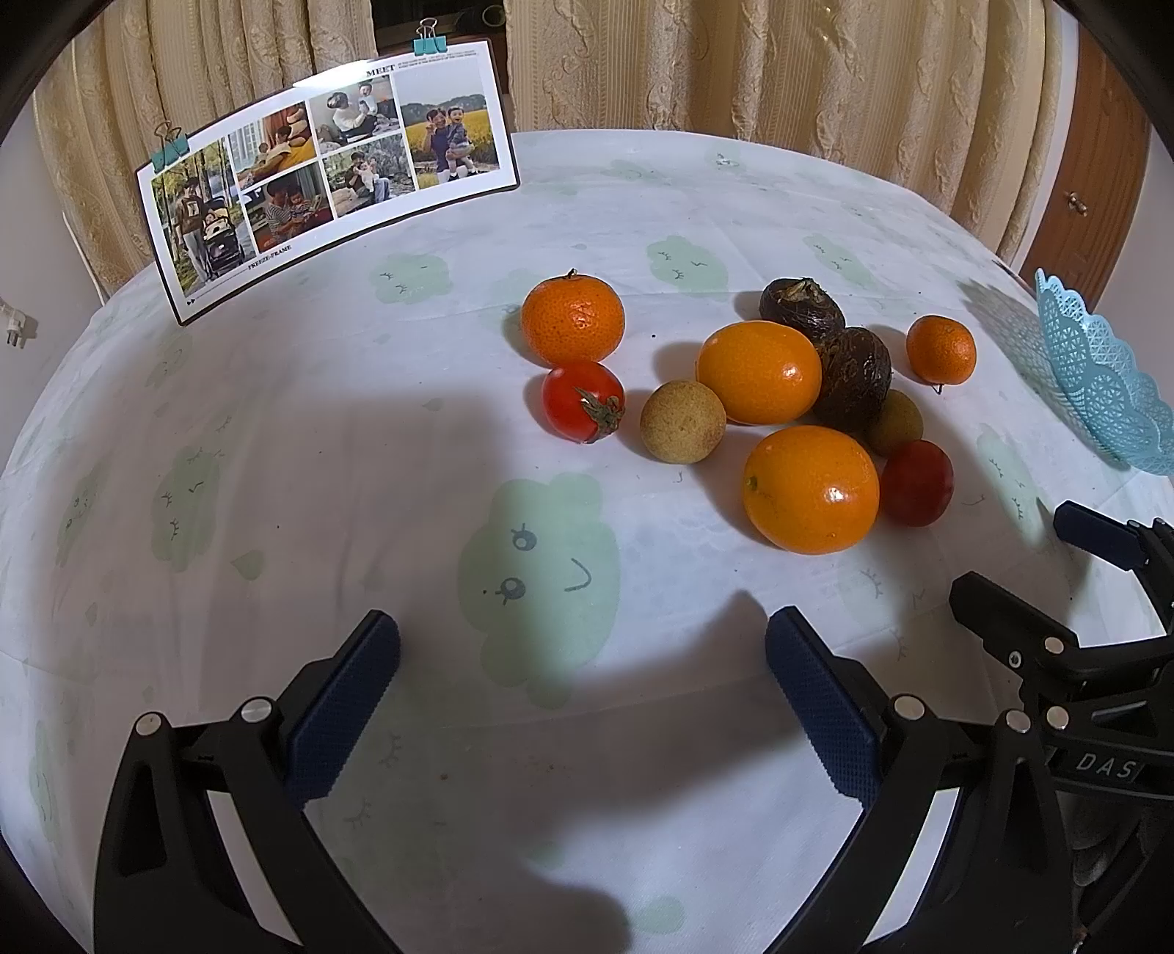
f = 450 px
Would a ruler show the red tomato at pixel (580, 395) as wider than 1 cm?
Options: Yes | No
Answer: Yes
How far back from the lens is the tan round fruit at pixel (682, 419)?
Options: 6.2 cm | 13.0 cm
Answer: 13.0 cm
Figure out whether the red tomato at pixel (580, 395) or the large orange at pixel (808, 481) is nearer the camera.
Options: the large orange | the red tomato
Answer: the large orange
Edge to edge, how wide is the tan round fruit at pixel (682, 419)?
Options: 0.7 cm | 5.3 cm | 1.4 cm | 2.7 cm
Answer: 2.7 cm
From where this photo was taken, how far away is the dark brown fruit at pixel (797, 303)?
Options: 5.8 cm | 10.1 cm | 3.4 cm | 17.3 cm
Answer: 17.3 cm
